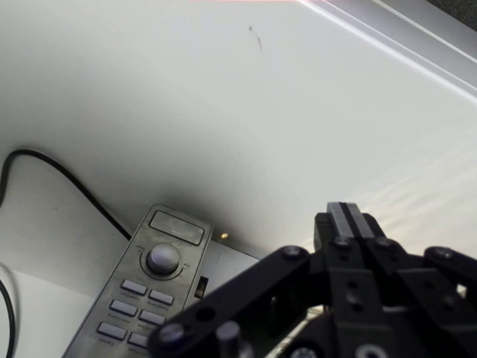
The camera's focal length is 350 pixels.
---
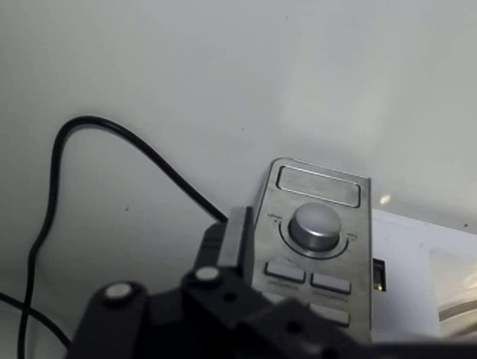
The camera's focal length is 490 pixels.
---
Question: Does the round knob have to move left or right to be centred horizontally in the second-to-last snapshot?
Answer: Right.

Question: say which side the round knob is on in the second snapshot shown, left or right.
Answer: Right.

